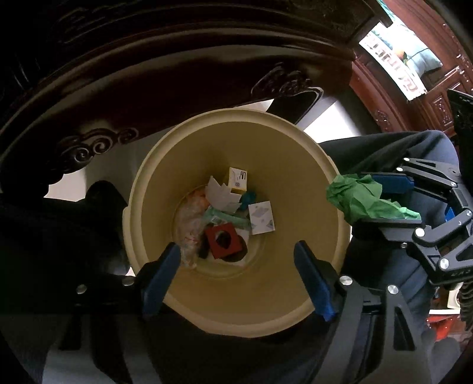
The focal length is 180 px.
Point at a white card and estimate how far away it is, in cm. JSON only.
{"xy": [262, 218], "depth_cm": 42.0}
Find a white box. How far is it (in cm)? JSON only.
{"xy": [238, 178], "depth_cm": 36.2}
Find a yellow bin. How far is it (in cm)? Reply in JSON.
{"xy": [295, 165], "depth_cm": 29.0}
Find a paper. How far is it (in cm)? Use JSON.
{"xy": [360, 198], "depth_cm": 10.5}
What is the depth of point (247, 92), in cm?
21.7
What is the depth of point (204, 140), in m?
0.238
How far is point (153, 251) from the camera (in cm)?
18.7
